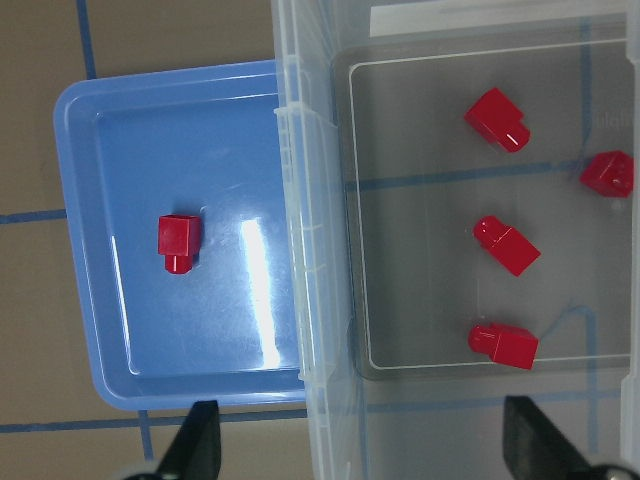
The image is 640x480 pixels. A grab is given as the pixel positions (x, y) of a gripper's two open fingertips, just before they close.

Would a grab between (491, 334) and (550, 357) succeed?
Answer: No

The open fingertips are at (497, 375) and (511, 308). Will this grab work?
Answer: Yes

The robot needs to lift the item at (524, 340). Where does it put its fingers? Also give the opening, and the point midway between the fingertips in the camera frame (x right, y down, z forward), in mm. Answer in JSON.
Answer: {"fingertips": [[493, 367], [503, 315]], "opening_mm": 55, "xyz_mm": [175, 103, 464]}

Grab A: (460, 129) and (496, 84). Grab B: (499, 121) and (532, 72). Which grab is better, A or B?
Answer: A

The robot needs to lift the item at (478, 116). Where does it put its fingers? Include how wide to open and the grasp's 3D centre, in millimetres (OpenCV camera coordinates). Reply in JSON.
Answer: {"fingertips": [[475, 145], [518, 102]], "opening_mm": 55, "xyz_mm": [162, -108, 436]}

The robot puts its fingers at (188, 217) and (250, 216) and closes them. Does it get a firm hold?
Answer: No

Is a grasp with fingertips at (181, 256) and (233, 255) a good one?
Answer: No

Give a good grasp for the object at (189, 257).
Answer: [[156, 241], [208, 245]]

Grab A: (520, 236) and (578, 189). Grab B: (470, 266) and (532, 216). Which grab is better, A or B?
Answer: B

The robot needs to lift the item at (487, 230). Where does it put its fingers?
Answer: [[480, 261], [521, 221]]

